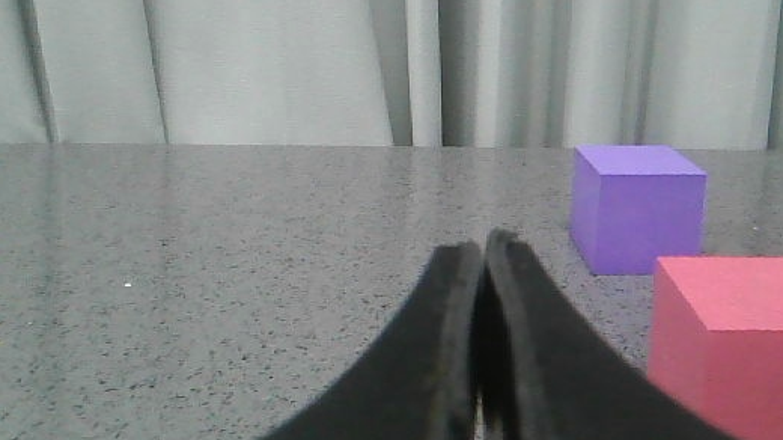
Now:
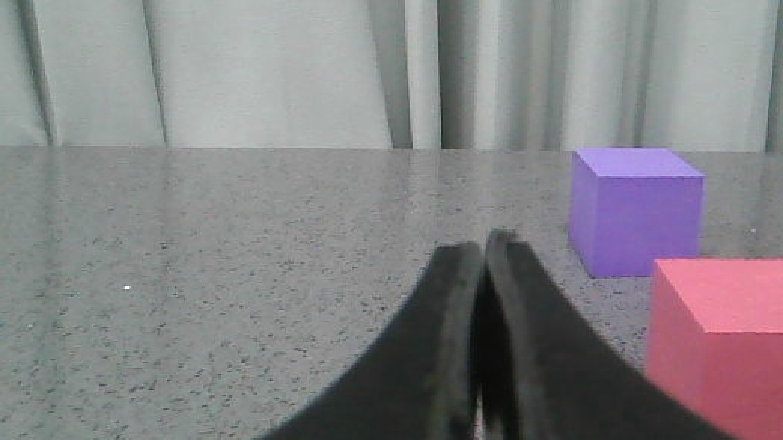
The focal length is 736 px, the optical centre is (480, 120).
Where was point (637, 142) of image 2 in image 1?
[639, 140]
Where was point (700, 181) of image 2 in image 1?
[703, 179]
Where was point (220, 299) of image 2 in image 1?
[221, 296]
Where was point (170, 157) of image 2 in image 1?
[171, 154]
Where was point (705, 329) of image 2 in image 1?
[708, 327]
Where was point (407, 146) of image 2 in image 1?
[408, 144]
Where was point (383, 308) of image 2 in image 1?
[384, 305]
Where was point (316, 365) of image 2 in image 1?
[318, 363]
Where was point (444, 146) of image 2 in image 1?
[445, 144]
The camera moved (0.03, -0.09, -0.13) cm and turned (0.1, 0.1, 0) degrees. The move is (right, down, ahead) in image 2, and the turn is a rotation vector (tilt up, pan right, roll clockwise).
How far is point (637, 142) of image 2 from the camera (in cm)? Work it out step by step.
Same point in image 1: (639, 140)
Lens distortion: small
Corrected for the turn = (639, 140) rotated by (-0.1, -0.1, 0) degrees = (638, 141)
Parallax in x = 638 − 637 = 1 px, too small to triangulate
Depth by eye ≈ 73.3 cm
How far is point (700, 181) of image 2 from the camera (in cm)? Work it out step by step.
Same point in image 1: (703, 179)
Lens distortion: small
Corrected for the turn = (703, 179) rotated by (-0.1, -0.1, 0) degrees = (702, 180)
Parallax in x = 702 − 700 = 2 px, too small to triangulate
Depth by eye ≈ 41.0 cm
